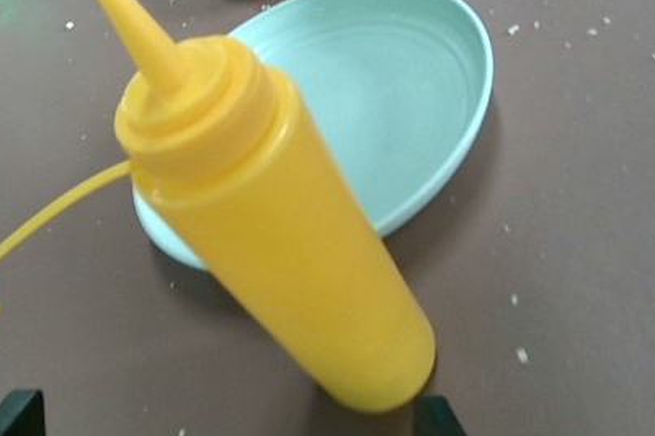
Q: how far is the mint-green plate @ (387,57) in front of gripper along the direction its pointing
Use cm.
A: Approx. 19.7 cm
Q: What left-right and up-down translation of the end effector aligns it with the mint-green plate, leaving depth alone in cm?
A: Right by 7.4 cm, up by 10.4 cm
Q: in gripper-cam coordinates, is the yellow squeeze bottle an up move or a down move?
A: Up
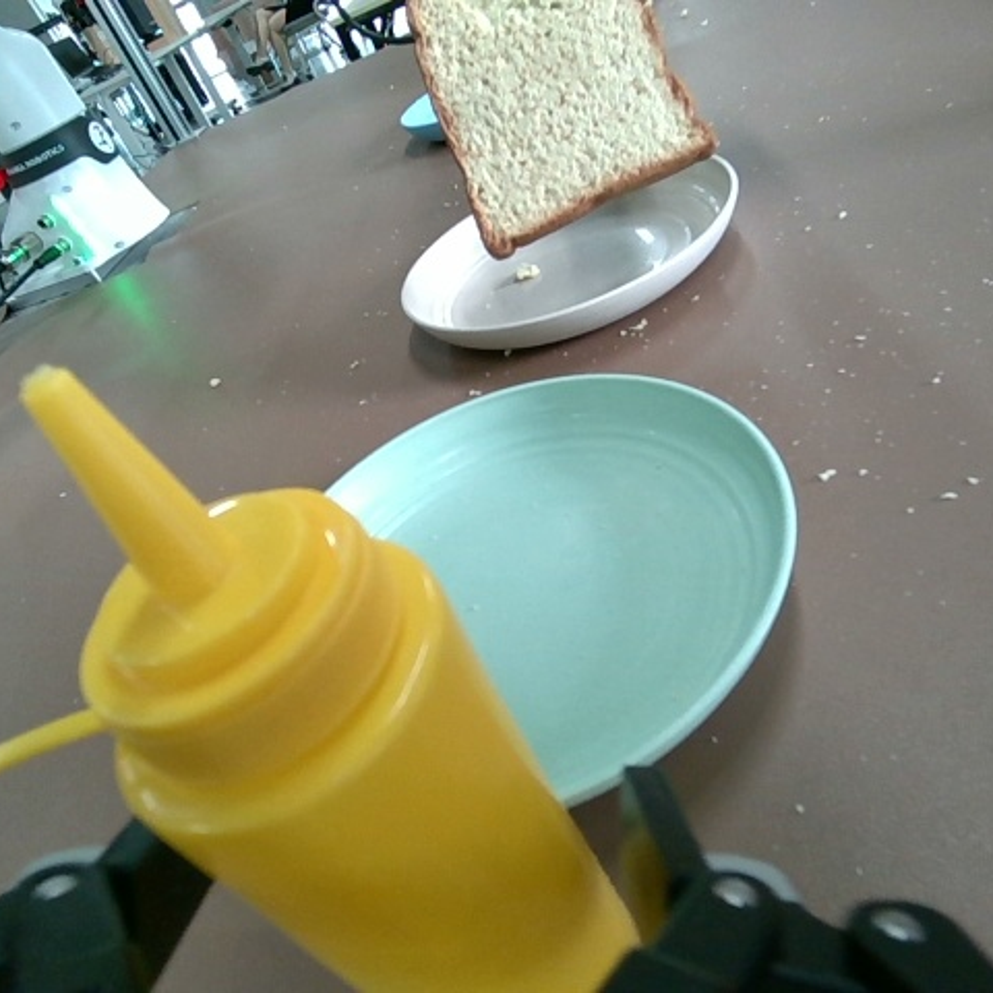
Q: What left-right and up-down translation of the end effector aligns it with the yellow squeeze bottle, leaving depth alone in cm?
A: Left by 0.7 cm, up by 4.2 cm
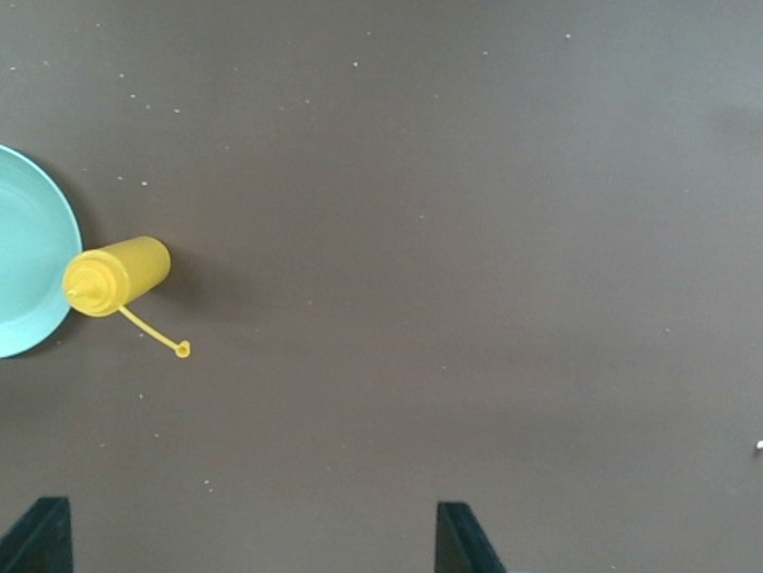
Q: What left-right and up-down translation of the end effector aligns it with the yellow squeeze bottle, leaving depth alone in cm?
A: Left by 11.5 cm, up by 3.9 cm
